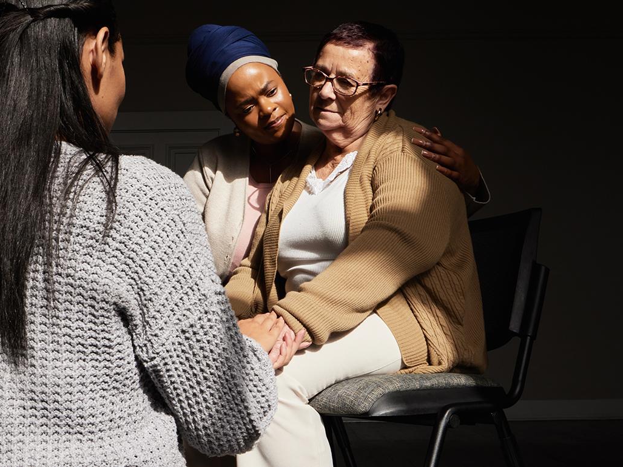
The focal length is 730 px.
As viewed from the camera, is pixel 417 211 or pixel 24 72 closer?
pixel 24 72

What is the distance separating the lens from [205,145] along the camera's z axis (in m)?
2.09

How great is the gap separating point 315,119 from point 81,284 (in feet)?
3.50

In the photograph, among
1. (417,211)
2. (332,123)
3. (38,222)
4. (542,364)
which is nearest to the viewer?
(38,222)

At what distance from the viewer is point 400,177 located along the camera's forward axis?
1564 mm

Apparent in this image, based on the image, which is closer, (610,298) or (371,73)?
(371,73)

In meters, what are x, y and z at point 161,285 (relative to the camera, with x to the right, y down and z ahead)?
(-0.18, 0.06, 0.87)

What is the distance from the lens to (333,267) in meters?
1.43

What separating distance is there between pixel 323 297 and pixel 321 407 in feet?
0.67

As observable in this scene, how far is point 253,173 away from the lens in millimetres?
2054

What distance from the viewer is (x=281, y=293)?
69.9 inches

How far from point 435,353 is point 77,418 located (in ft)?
2.75

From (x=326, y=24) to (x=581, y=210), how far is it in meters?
2.08

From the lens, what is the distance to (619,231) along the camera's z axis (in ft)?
15.6

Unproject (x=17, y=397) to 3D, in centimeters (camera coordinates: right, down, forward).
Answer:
(-35, 19, 86)

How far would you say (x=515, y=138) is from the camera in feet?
15.7

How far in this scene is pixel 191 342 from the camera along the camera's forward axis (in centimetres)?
88

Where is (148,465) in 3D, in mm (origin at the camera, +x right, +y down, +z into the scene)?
(-198, 282, 886)

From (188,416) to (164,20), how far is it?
4187 mm

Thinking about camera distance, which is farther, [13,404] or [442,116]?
[442,116]

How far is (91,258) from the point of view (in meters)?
0.85

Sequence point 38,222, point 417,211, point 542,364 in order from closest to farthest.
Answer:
point 38,222 → point 417,211 → point 542,364

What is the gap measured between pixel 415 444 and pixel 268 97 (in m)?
2.45
